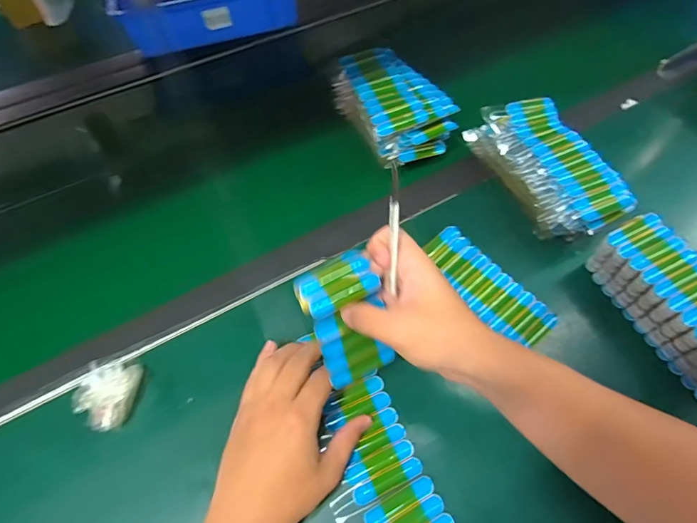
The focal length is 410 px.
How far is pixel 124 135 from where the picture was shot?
0.767 meters

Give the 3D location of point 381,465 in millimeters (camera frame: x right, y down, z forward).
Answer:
(29, 176, 355)

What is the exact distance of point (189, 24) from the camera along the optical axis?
65.1cm

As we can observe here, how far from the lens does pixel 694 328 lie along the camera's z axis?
35.7cm

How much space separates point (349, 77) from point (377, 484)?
0.474 m

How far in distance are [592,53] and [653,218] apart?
46.90 inches

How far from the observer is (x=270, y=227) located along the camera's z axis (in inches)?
32.81

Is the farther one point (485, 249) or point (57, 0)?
point (57, 0)

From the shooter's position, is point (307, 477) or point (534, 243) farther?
point (534, 243)

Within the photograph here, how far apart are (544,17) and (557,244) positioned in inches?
49.50

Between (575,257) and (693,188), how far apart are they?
0.240 metres

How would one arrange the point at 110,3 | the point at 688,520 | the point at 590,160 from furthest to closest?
the point at 110,3
the point at 590,160
the point at 688,520

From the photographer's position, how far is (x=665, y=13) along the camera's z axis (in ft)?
3.285

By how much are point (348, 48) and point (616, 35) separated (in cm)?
82.6

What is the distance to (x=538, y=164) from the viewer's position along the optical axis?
0.446m

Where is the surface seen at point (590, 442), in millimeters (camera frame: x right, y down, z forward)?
(166, 123, 276)

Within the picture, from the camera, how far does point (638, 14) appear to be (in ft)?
3.532

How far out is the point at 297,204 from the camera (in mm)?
841

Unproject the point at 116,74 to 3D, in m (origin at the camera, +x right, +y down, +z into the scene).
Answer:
(-0.410, -0.331, 0.739)

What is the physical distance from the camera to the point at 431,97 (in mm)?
498

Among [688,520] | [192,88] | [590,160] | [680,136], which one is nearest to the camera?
[688,520]

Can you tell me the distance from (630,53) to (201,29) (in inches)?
47.98

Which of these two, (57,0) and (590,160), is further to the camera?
(57,0)
